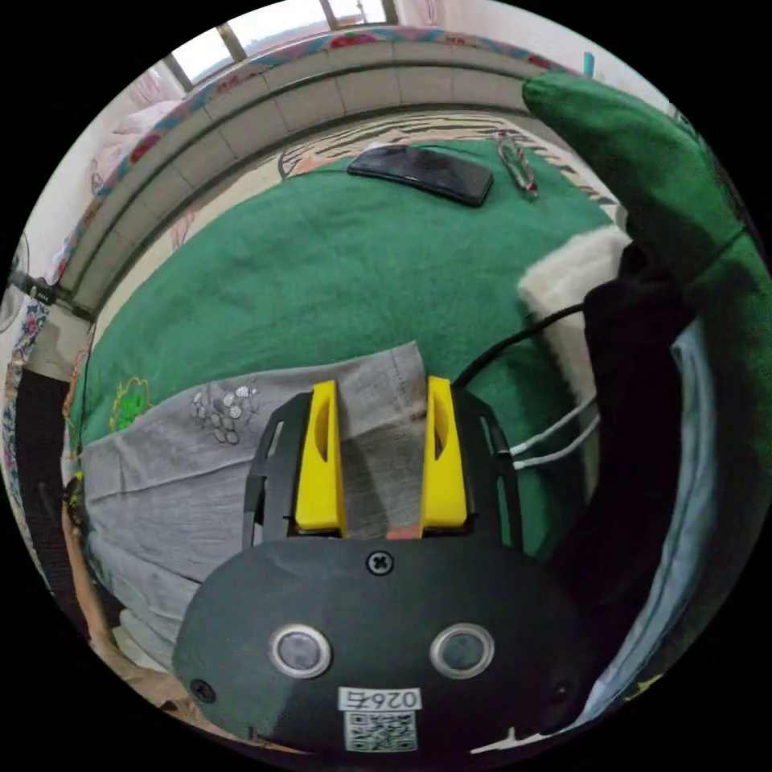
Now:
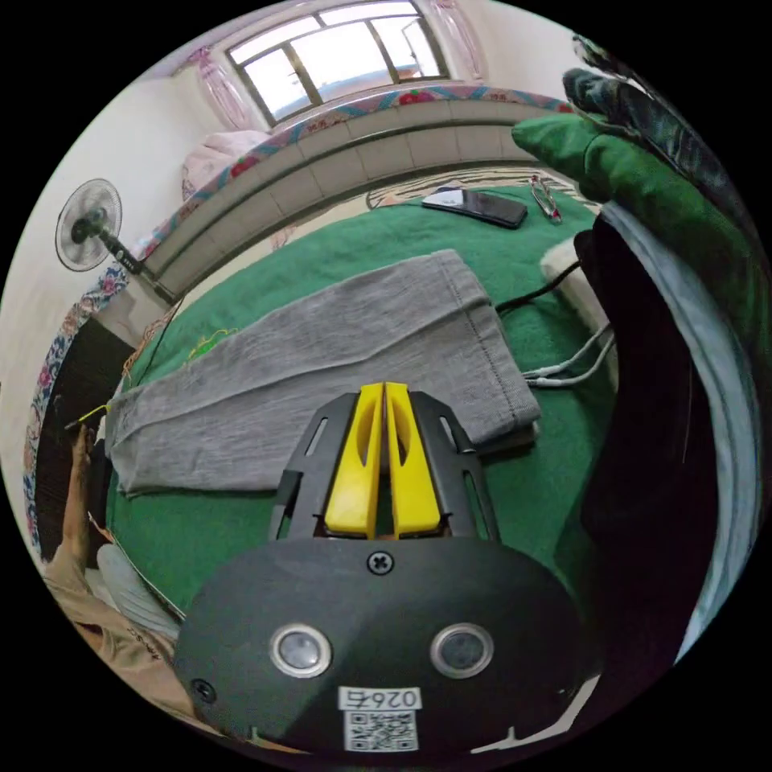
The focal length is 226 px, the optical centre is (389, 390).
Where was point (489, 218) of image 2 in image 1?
[441, 190]
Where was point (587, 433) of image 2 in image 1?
[545, 511]
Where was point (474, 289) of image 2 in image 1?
moved
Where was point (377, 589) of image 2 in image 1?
on the gripper
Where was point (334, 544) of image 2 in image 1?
on the gripper
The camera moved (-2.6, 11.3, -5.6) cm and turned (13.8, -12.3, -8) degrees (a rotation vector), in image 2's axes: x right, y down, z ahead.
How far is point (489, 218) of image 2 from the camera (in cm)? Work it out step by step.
Same point in image 1: (441, 190)
Lens distortion: too large to triangulate
Depth by eye ~ 28.8 cm
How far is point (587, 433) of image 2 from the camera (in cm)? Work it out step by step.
Same point in image 1: (545, 511)
Lens distortion: too large to triangulate
Depth by eye ~ 14.4 cm
